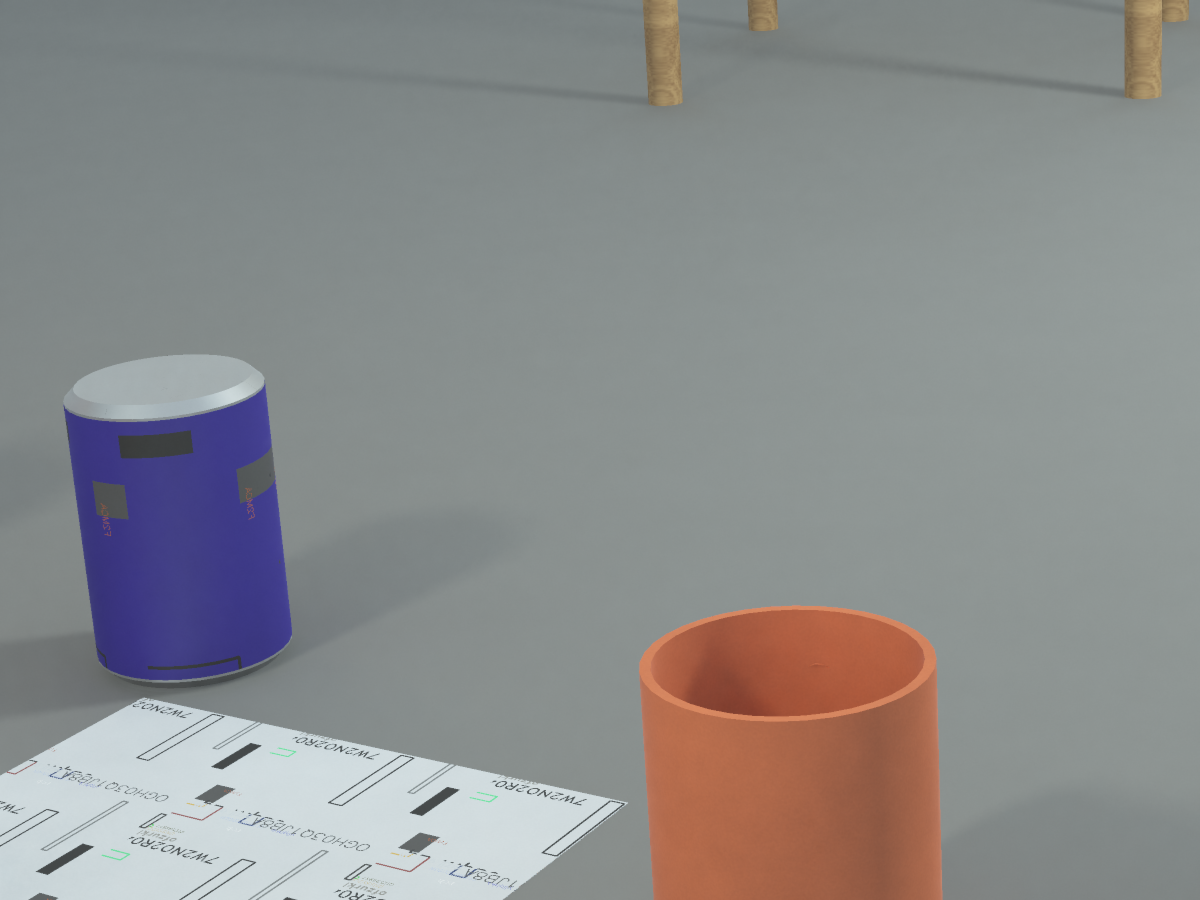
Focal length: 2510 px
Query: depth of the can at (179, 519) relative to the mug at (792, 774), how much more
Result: 28.4 cm
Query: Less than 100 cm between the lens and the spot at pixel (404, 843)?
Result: yes
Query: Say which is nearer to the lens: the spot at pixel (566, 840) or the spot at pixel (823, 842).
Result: the spot at pixel (823, 842)
